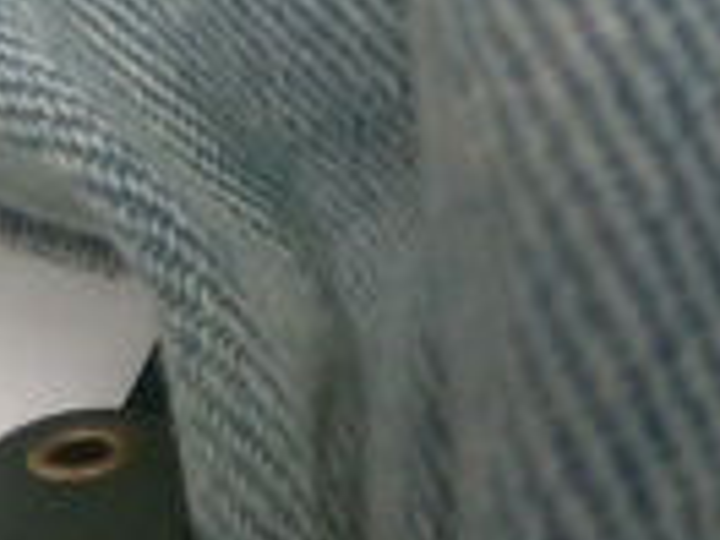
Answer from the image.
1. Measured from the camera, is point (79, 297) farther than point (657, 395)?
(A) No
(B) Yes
B
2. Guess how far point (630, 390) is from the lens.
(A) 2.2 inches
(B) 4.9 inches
A
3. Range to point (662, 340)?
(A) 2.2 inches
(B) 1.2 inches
A
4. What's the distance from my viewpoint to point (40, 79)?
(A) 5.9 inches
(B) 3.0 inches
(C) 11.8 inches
B
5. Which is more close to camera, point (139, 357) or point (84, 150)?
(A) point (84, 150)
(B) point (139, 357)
A
